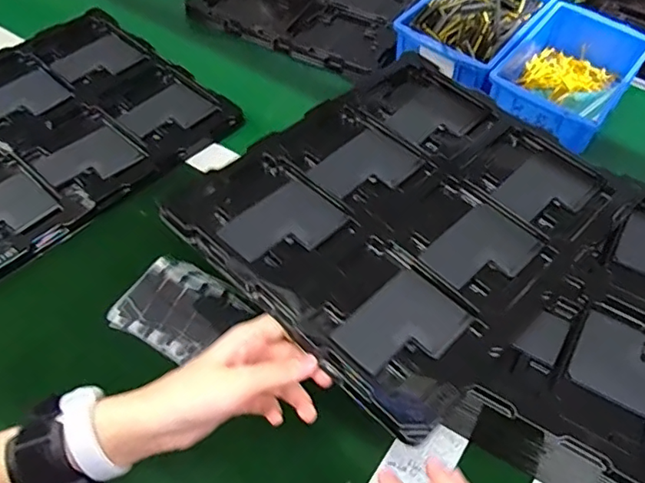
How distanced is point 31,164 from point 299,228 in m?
0.336

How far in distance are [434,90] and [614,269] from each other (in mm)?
259

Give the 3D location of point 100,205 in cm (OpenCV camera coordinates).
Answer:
(-22.2, -3.5, 58.4)

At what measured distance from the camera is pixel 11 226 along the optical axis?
0.569 m

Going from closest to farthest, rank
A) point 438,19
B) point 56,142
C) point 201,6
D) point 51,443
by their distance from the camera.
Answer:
point 51,443 < point 56,142 < point 438,19 < point 201,6

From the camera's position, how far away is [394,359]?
1.271 ft

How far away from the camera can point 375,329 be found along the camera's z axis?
0.402 meters

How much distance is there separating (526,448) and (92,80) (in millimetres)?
628

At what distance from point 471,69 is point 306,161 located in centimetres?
26.9

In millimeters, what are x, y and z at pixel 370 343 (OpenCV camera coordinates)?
(36, 75, 395)

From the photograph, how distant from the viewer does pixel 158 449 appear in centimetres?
36.5

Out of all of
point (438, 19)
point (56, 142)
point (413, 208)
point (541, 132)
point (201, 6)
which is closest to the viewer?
point (413, 208)

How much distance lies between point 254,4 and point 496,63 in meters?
0.362

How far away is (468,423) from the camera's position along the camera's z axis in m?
0.448

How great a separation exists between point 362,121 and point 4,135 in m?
0.393

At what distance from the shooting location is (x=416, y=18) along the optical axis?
27.43 inches

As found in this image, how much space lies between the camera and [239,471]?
1.400 ft

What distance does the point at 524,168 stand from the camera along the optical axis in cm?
50.6

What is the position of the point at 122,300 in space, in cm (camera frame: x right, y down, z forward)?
(-18.1, 5.5, 52.0)

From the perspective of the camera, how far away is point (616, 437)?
0.362 metres

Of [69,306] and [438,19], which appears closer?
[69,306]

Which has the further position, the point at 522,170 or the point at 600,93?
the point at 600,93

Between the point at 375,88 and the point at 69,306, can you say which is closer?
the point at 69,306
